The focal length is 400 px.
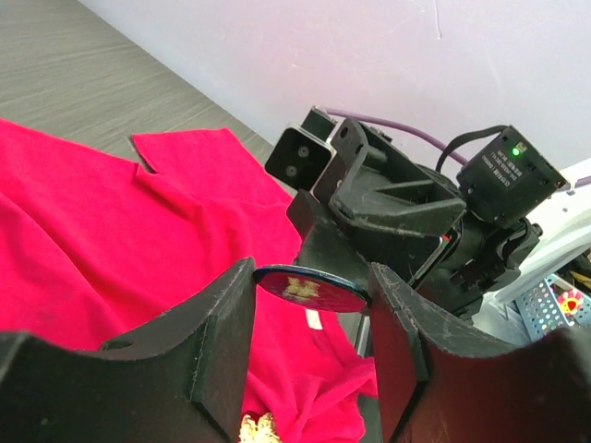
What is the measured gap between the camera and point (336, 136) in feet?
0.869

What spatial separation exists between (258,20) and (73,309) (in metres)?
0.535

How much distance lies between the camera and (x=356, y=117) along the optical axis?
0.688 m

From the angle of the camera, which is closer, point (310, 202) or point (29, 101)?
point (310, 202)

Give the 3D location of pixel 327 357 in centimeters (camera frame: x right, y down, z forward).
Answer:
(3.7, 15.8, 45.9)

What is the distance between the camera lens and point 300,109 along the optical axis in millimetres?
717

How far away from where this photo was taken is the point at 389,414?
104mm

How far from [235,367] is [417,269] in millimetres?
137

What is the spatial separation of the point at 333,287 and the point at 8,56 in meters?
0.594

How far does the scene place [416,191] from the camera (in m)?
0.210

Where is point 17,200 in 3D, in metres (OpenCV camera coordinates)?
(-0.260, -0.019, 0.385)

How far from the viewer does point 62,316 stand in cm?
33.5

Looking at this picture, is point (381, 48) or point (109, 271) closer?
point (109, 271)

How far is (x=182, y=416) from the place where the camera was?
0.229 feet

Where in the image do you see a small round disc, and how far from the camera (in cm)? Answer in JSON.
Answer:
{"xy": [309, 289], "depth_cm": 14.1}

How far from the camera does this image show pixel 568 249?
0.440 m

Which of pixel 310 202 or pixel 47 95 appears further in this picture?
pixel 47 95

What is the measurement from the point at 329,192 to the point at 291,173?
2.06 inches
